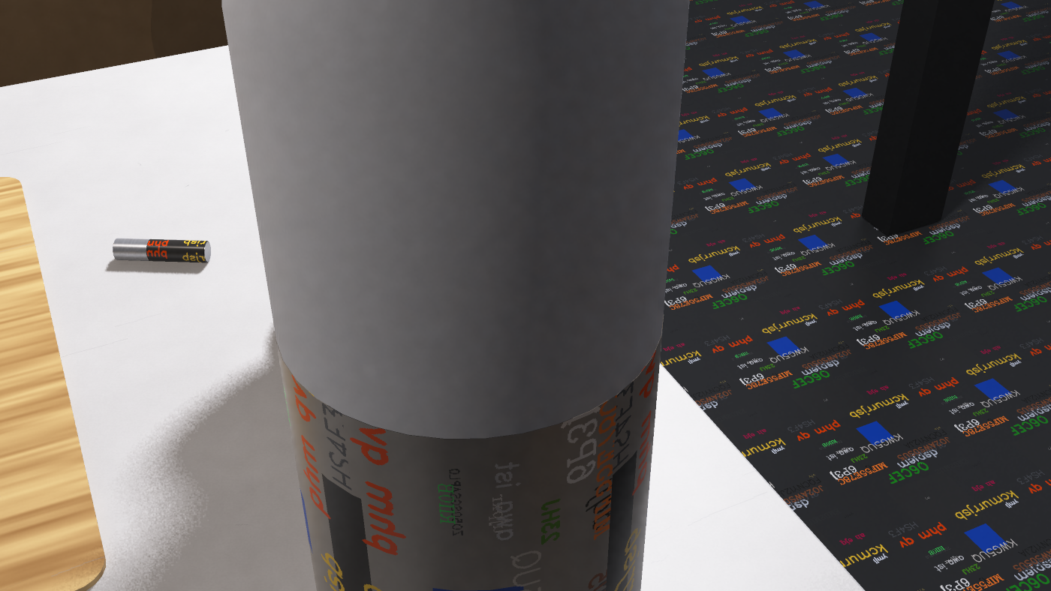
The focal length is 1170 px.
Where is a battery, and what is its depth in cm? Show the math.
Position in the image: (161, 250)
Edge pixels: (112, 248), (210, 251)
Span in pixels = √((210 - 112)² + (251 - 248)²) = 98 px
Actual span ≈ 4.6 cm
Depth = focal length × actual span / span in pixels = 1170 × 4.6 / 98 = 54.9 cm
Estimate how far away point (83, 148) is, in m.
0.648
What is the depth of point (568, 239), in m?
0.211
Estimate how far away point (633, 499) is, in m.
0.273
